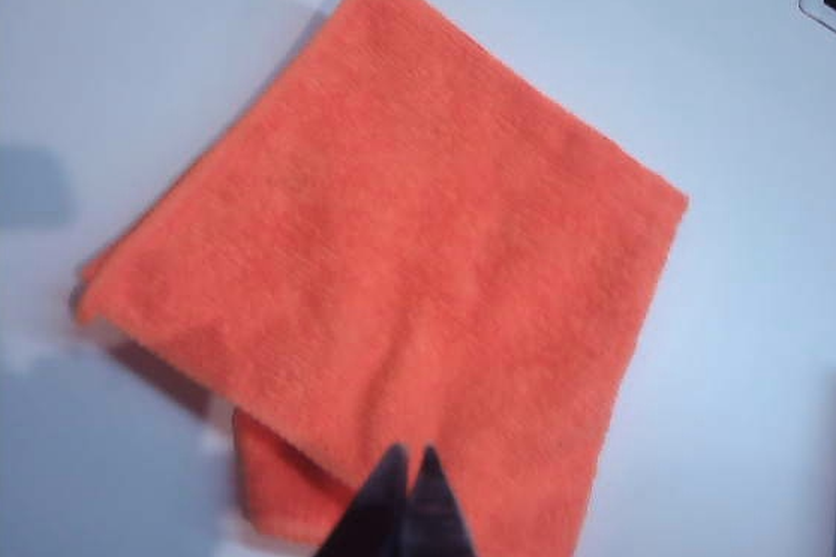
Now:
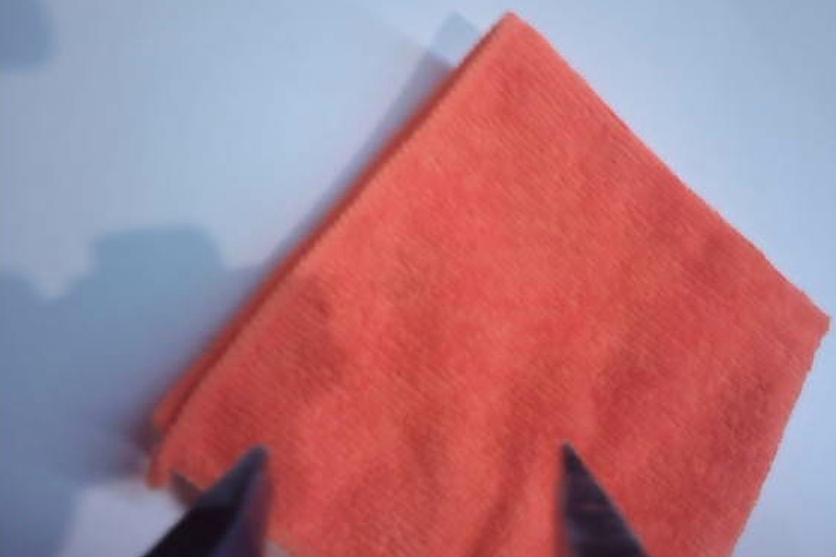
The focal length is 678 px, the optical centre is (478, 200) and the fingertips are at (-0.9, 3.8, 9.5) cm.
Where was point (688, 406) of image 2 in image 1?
[562, 273]
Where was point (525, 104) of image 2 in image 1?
[392, 34]
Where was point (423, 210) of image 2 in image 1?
[311, 123]
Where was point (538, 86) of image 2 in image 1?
[401, 19]
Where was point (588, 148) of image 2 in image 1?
[452, 68]
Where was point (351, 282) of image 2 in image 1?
[249, 177]
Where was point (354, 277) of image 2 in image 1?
[251, 174]
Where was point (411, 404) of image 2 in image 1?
[307, 273]
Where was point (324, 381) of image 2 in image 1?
[229, 253]
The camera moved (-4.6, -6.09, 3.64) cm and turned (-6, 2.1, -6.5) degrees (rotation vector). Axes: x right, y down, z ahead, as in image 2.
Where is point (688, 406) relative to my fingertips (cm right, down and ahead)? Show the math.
Same point in image 1: (562, 273)
Lens distortion: small
Corrected for the turn = (562, 273) rotated by (6, -2.1, 6.5) degrees = (532, 209)
Disparity in y = 209 − 406 = -197 px
Pixels from centre = 209 − 200 = 9 px
Depth = (focal length × move down − pixels from centre × move ahead) / disparity = (678 × (-6.09) − 9 × 3.64) / (-197) = (-4129.02 − 32.76) / (-197) = -4161.78 / (-197) = 21.1 cm
Right of the camera = (x − centre x) × depth / focal length = (688 − 478) × 21.1 / 678 = 6.5 cm
Down from the camera = (y − centre y) × depth / focal length = (406 − 200) × 21.1 / 678 = 6.4 cm
From the fingertips = (right, down, depth) − fingertips = (6.5, 6.4, 21.1) − (-0.9, 3.8, 9.5) = (7.4, 2.6, 11.6) cm
Would the fingertips close on that exact spot? no
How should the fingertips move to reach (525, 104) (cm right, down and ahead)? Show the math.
Same point in image 1: (392, 34)
Lens distortion: small
Corrected for the turn = (392, 34) rotated by (6, -2.1, 6.5) degrees = (388, -55)
Disparity in y = -55 − 104 = -159 px
Pixels from centre = -55 − 200 = -255 px
Depth = (focal length × move down − pixels from centre × move ahead) / disparity = (678 × (-6.09) − (-255) × 3.64) / (-159) = (-4129.02 − (-928.2)) / (-159) = -3200.82 / (-159) = 20.1 cm
Right of the camera = (x − centre x) × depth / focal length = (525 − 478) × 20.1 / 678 = 1.4 cm
Down from the camera = (y − centre y) × depth / focal length = (104 − 200) × 20.1 / 678 = -2.8 cm
From the fingertips = (right, down, depth) − fingertips = (1.4, -2.8, 20.1) − (-0.9, 3.8, 9.5) = (2.3, -6.6, 10.6) cm
Would the fingertips close on that exact spot? no
